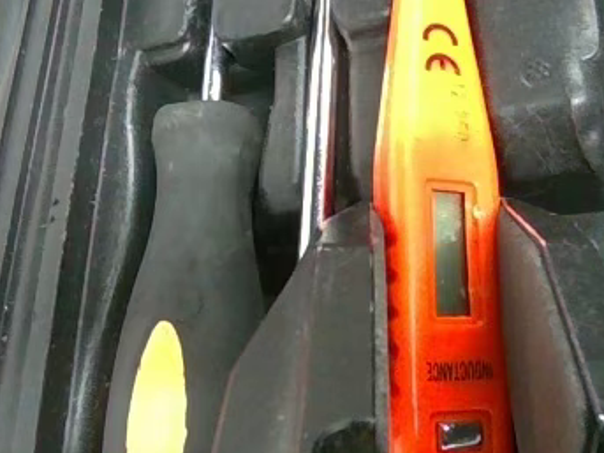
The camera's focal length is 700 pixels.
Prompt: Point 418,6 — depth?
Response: approx. 9.6 cm

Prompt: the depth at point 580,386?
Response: approx. 6.1 cm

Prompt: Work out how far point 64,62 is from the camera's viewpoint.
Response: approx. 12.7 cm

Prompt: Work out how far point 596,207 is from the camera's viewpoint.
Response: approx. 10.4 cm

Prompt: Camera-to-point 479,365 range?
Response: approx. 8.6 cm

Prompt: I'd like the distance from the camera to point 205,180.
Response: approx. 11.1 cm

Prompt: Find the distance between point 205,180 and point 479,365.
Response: approx. 5.1 cm

